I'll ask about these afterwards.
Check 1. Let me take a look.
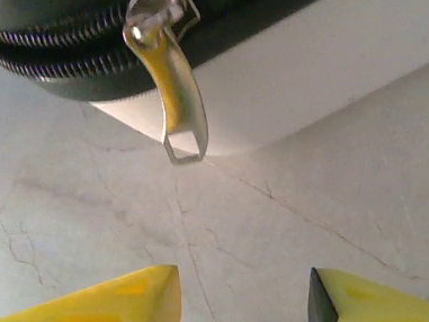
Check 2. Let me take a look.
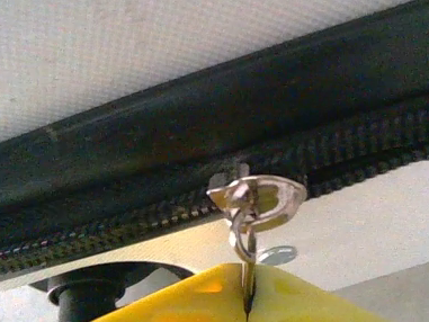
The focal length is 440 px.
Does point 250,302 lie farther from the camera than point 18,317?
no
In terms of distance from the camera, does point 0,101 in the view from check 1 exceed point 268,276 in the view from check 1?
yes
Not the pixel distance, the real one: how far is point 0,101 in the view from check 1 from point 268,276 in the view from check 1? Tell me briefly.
Just about 7.7 inches.
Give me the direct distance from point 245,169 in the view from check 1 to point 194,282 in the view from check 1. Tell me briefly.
1.9 inches
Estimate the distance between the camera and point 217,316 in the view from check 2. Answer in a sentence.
It's about 2.8 inches away.
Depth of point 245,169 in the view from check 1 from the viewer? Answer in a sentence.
Its depth is about 7.4 inches.
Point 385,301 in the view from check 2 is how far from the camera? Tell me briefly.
Estimated at 6.6 inches.
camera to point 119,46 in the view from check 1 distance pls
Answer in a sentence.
It's about 3.8 inches away.
